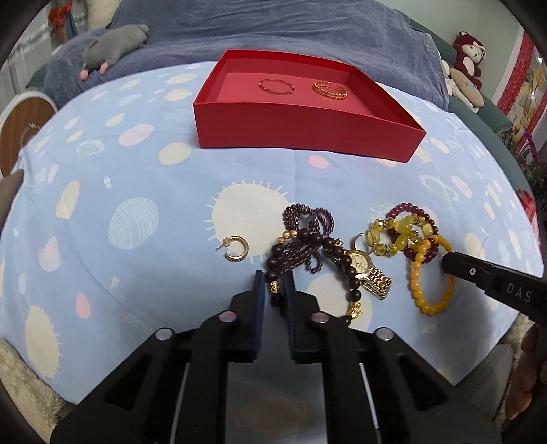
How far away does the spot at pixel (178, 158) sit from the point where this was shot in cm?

17.4

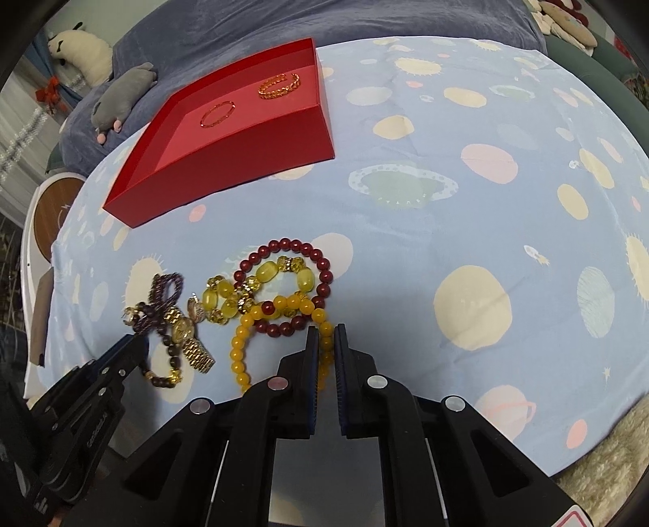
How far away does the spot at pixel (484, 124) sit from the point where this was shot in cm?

16.1

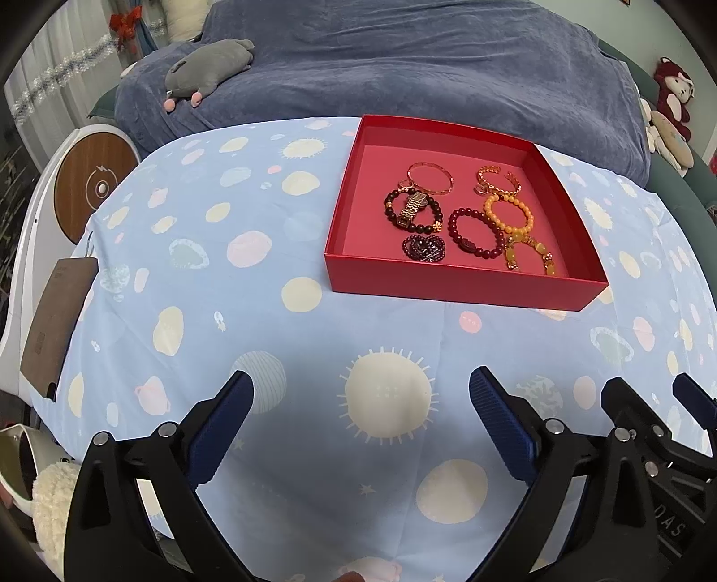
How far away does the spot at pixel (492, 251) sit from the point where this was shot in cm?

23.5

